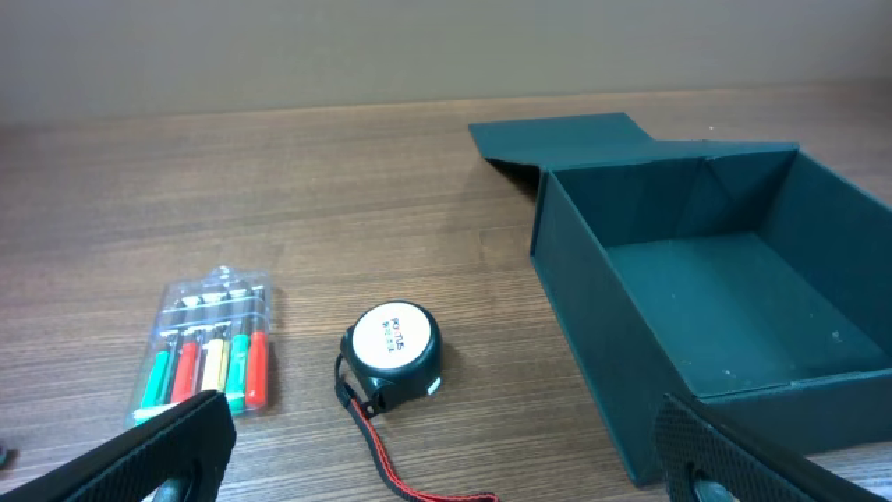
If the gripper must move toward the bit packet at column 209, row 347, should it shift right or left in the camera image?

left

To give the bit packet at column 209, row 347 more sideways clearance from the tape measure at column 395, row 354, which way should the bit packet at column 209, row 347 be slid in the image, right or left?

left

